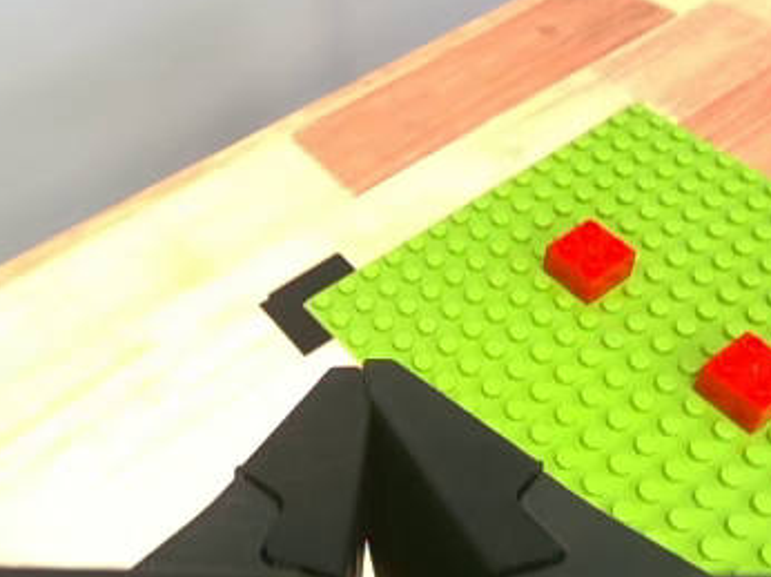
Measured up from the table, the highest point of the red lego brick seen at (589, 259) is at 0.02 m.
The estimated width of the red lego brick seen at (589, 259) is 0.04 m.
